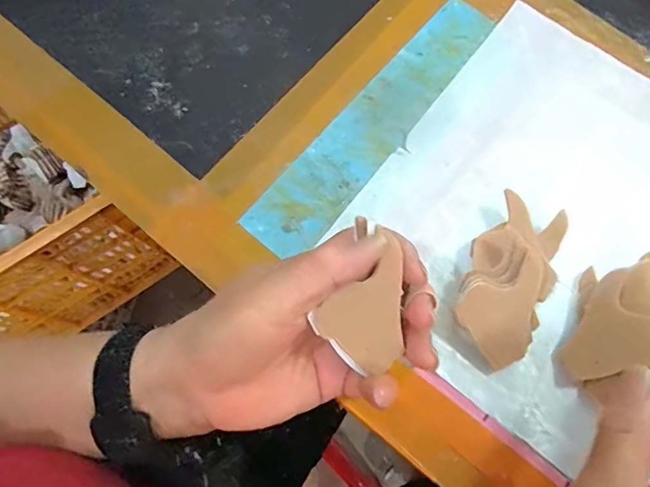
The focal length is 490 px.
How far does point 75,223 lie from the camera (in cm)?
58.2

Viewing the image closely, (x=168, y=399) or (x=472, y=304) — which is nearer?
(x=168, y=399)

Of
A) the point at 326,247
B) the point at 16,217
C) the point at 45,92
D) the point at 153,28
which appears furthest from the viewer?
the point at 16,217

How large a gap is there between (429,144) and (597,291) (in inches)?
5.85

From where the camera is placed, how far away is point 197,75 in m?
0.382

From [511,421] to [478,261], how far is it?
0.331 feet

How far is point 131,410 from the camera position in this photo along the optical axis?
25.4cm

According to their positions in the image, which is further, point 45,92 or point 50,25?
point 50,25

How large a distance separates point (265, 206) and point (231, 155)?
48 millimetres

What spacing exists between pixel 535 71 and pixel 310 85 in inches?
6.66

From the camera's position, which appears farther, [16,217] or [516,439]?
[16,217]

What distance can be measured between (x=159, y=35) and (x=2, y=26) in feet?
0.373

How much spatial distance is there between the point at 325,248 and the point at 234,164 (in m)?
0.154

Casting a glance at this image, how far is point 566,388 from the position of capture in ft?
0.971

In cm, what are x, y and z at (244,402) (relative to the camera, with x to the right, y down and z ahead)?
(-4.0, 8.0, 24.8)

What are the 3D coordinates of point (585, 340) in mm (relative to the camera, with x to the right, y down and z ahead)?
(160, 60, 292)

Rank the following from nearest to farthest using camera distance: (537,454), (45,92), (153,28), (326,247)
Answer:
1. (326,247)
2. (537,454)
3. (45,92)
4. (153,28)

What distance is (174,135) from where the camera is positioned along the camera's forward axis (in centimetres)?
36.8

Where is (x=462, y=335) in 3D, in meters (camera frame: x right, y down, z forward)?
(0.089, 0.060, 0.313)

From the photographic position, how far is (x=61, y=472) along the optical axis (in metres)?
0.258

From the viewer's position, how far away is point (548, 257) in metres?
0.314

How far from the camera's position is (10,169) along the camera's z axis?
0.849m

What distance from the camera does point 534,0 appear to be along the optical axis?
38.3cm
